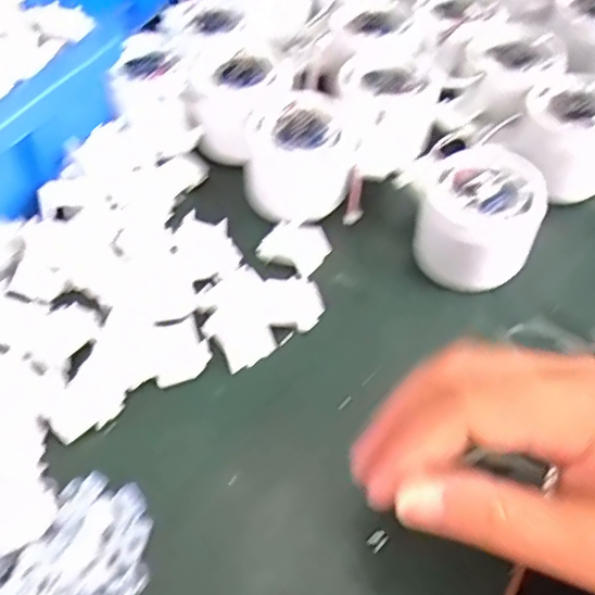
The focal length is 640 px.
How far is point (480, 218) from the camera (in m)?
0.307
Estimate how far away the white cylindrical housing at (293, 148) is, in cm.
36.8
